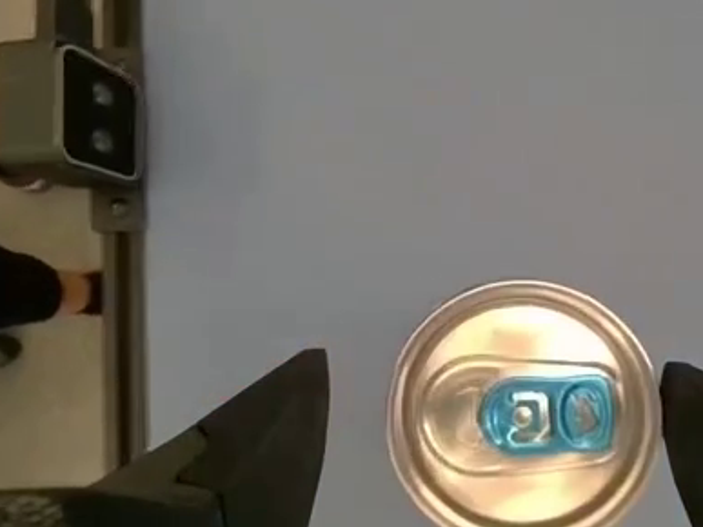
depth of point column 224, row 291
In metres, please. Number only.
0.291
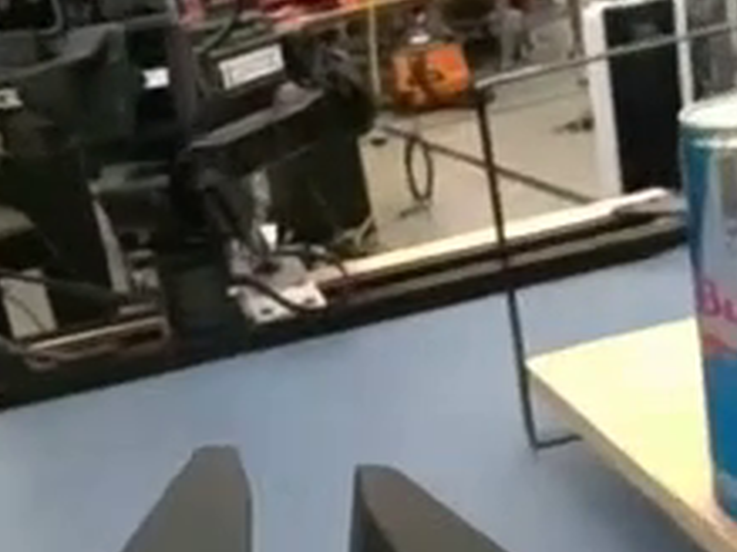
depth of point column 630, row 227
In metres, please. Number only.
0.872
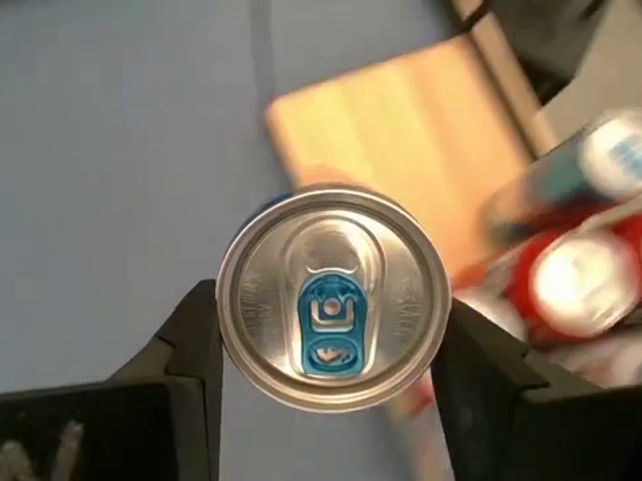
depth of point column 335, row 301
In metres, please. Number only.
0.090
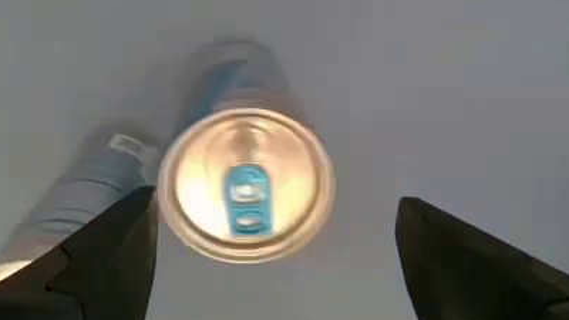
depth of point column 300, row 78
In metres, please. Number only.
0.282
